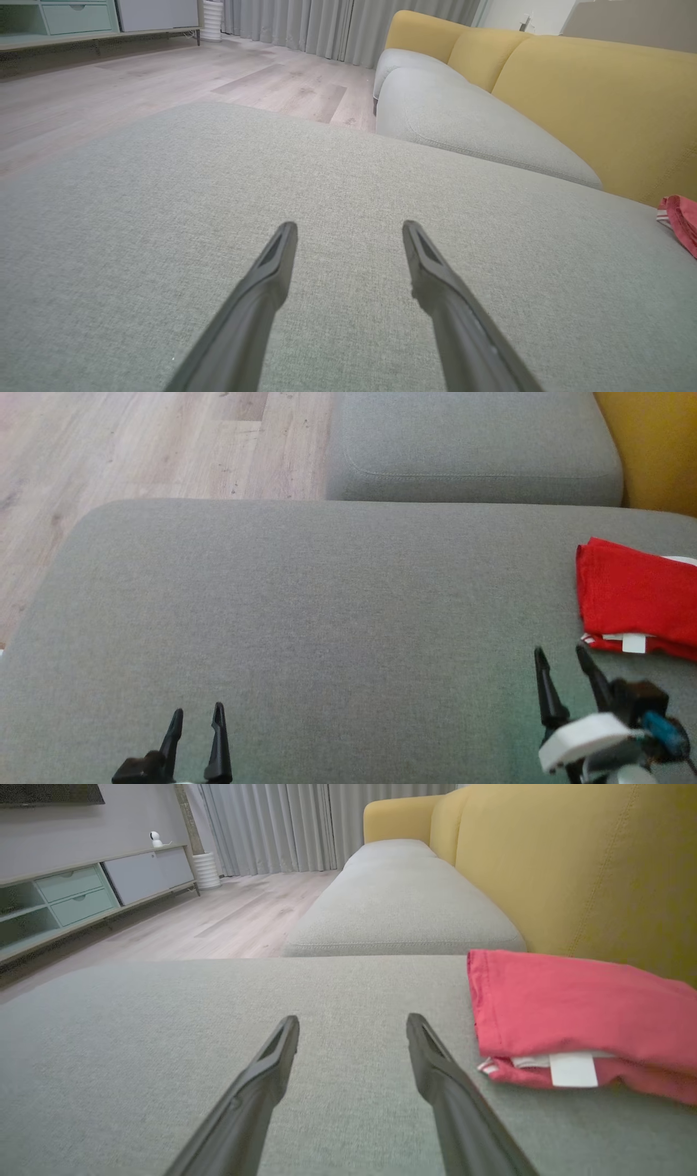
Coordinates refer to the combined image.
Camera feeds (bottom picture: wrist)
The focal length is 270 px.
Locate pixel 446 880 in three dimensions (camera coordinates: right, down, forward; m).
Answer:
(0.314, -0.389, 0.858)

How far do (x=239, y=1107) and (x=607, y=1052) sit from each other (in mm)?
232

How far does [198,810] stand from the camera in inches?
125.14

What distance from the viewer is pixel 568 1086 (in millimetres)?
176

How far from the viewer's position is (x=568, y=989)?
0.222 metres

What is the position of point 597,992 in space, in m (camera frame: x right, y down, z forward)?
(0.203, -0.008, 0.211)

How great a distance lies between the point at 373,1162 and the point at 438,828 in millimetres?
2262

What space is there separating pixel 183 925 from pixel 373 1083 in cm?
226.7

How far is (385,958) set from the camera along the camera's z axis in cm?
42.9

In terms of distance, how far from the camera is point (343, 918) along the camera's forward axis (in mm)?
644

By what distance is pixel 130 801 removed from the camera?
231.4 centimetres

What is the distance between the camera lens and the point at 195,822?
10.112 ft

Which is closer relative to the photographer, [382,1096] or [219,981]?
[382,1096]

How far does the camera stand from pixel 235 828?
134.33 inches

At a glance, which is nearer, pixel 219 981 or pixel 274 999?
pixel 274 999

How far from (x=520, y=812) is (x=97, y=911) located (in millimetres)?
2518

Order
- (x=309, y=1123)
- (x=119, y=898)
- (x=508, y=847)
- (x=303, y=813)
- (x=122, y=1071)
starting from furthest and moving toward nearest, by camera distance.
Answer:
(x=303, y=813) > (x=119, y=898) > (x=508, y=847) > (x=122, y=1071) > (x=309, y=1123)
